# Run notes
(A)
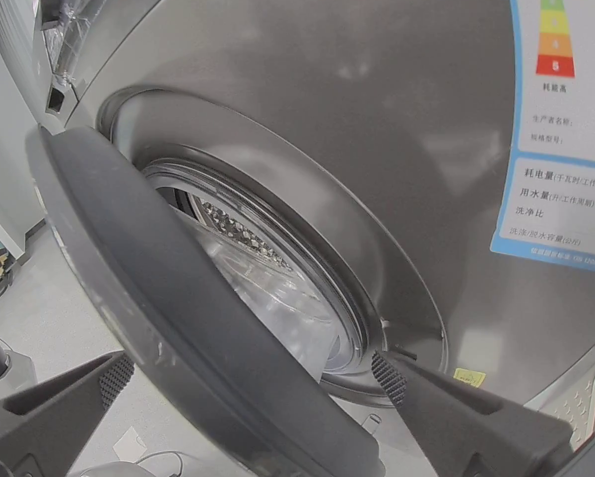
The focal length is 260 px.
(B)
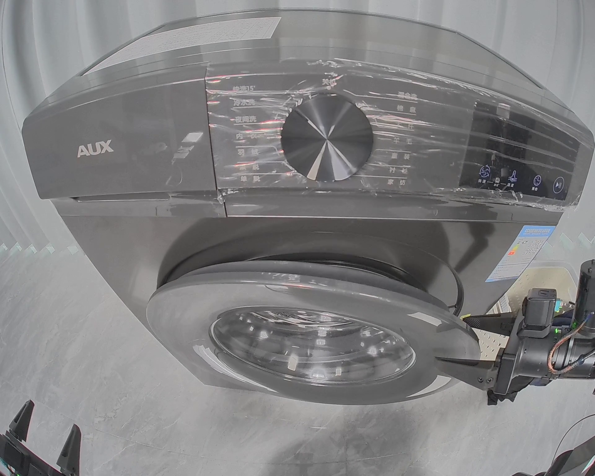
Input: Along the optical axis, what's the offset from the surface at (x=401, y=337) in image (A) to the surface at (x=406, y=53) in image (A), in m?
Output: My estimate is -0.108m.
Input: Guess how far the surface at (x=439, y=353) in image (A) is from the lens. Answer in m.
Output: Looks like 0.143m.
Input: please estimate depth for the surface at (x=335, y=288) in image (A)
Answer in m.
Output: Roughly 0.165m from the viewpoint.
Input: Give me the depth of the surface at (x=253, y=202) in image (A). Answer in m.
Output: About 0.151m.
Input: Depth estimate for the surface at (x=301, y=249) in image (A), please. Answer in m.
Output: The surface at (x=301, y=249) in image (A) sits about 0.157m away.
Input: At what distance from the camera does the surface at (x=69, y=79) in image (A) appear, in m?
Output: Roughly 0.152m from the viewpoint.
